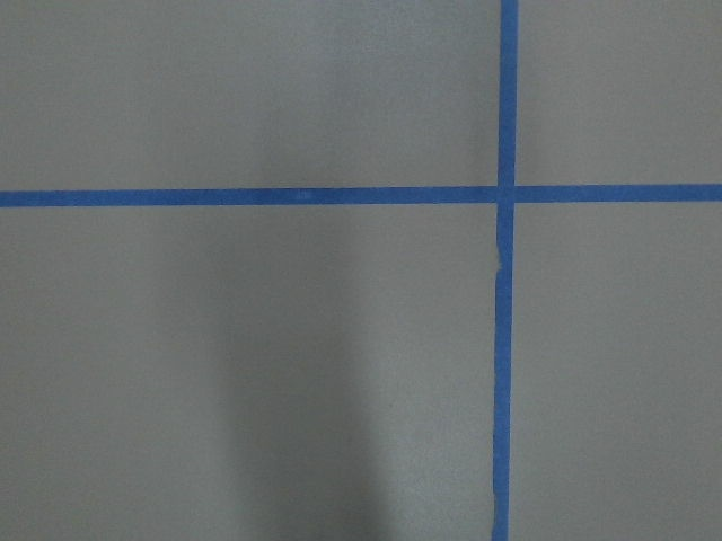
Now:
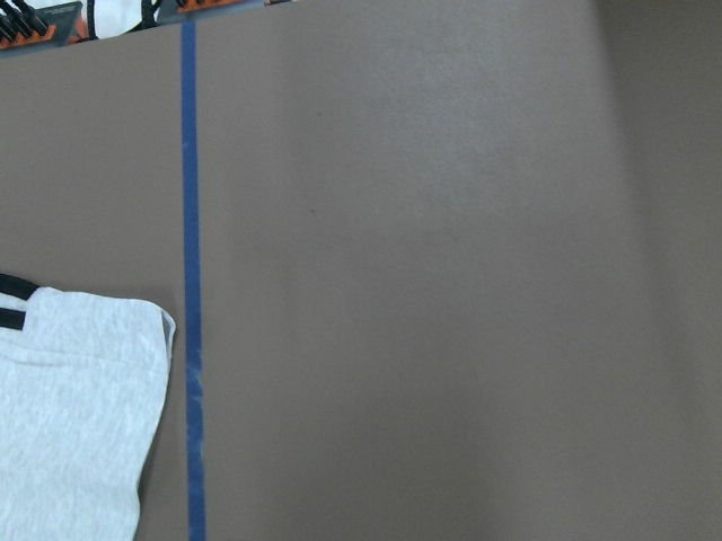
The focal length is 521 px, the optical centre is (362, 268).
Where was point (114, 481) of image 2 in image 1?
out of view
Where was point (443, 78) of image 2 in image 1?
out of view
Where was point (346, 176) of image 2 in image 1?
out of view
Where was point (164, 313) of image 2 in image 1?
out of view
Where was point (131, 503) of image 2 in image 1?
out of view
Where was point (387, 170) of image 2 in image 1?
out of view
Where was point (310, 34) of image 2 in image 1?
out of view
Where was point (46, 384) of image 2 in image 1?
out of view
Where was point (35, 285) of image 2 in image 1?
out of view
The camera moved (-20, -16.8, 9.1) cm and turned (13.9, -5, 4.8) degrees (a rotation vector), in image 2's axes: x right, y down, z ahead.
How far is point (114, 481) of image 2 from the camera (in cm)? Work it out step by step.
In image 1: out of view, so can't triangulate
Depth ≈ 29.7 cm
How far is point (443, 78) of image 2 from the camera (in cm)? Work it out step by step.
In image 1: out of view, so can't triangulate
Depth ≈ 30.8 cm
